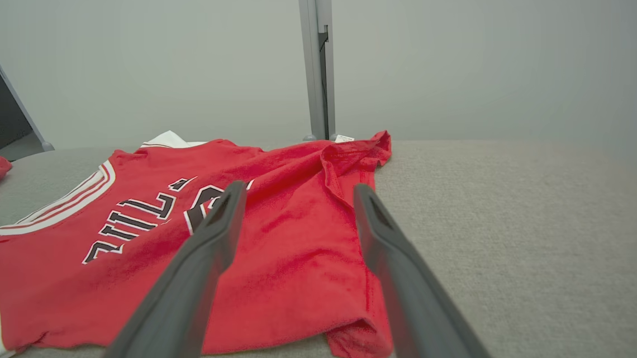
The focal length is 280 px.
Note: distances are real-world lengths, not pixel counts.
direct distance the spot at (79, 51)–the spot at (89, 246): 74.4 cm.
direct distance the spot at (590, 172)–the spot at (504, 45): 36.5 cm.
direct distance the spot at (573, 105)–the spot at (493, 52): 21.6 cm.
camera range gap the spot at (161, 90) over the spot at (590, 172): 40.6 cm.
distance from camera to the spot at (89, 246): 24.2 cm.
